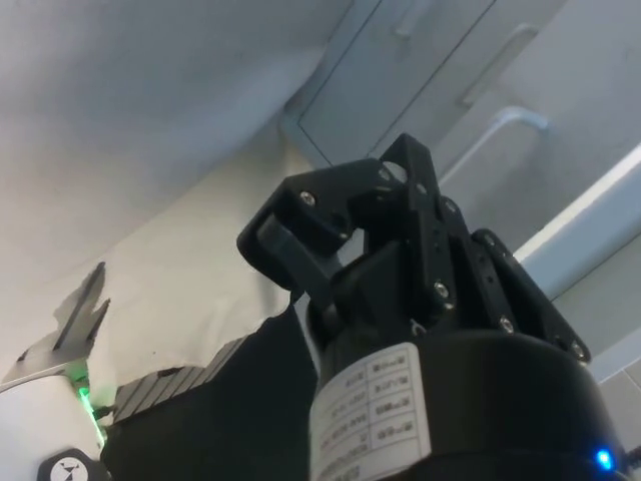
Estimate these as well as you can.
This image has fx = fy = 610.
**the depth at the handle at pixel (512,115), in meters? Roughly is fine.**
0.27

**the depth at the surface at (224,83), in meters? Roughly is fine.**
0.48

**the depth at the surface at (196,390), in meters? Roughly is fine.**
1.17

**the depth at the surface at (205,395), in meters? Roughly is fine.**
1.17

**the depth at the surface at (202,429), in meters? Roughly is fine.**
1.13

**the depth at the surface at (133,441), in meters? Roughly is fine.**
1.07

